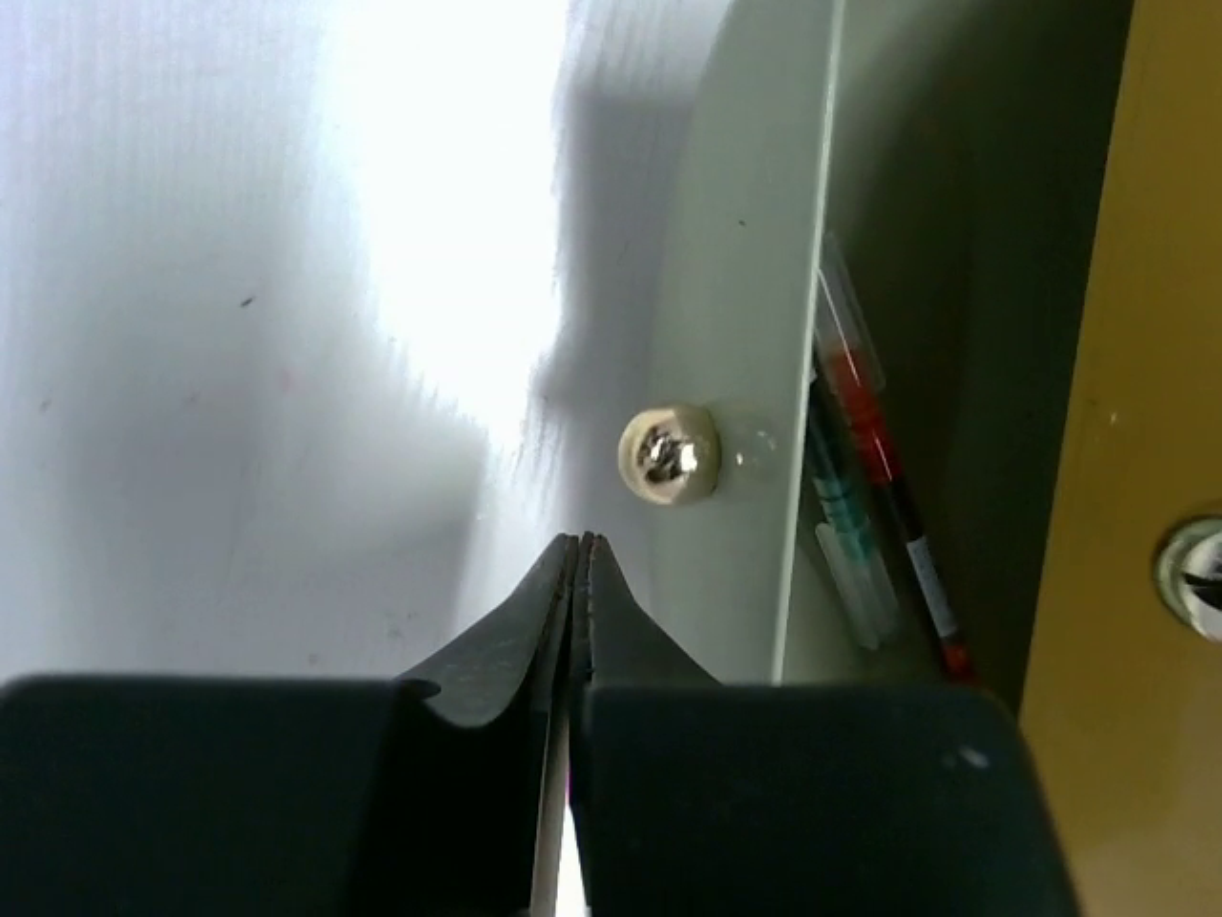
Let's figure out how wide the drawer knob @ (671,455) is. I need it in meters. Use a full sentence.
To fit around the drawer knob @ (671,455), the fingers should spread 0.021 meters.
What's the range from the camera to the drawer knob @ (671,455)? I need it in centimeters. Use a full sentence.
The estimated depth of the drawer knob @ (671,455) from the camera is 15.3 centimeters.
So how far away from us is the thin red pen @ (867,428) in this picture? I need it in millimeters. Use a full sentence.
In camera coordinates, the thin red pen @ (867,428) has a depth of 189 millimeters.
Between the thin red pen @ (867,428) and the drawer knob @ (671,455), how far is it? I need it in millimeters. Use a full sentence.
The segment joining the drawer knob @ (671,455) and the thin red pen @ (867,428) has a length of 64 millimeters.
